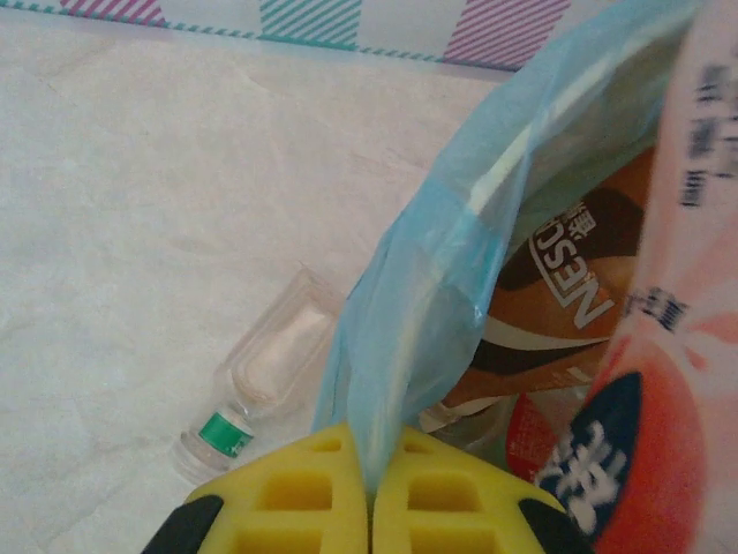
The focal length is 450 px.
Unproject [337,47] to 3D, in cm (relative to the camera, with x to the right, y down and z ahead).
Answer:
(-2.6, -22.4, 43.8)

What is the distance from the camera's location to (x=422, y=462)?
0.073 meters

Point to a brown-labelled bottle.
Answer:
(565,289)

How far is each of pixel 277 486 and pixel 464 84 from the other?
1.432ft

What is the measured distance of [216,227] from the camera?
37.3 cm

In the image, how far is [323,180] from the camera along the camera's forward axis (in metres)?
0.394

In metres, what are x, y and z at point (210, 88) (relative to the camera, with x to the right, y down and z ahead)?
(-0.134, -0.167, 0.395)

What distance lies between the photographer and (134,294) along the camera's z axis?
13.93 inches

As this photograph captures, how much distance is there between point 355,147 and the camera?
404mm

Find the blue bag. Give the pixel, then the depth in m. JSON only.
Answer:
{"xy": [427, 289], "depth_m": 0.075}

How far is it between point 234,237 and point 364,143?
142mm

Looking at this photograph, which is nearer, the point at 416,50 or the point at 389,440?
the point at 389,440

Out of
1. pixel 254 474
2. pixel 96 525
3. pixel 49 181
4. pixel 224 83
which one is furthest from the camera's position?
pixel 224 83

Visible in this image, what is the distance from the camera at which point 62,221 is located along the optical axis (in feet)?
1.171

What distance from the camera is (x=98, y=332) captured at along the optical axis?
1.132ft

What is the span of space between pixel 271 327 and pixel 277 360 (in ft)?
0.089

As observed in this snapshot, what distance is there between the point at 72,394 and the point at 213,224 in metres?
0.165

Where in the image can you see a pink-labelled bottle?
(675, 381)

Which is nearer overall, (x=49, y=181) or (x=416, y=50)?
(x=49, y=181)

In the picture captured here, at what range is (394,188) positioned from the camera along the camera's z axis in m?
0.402
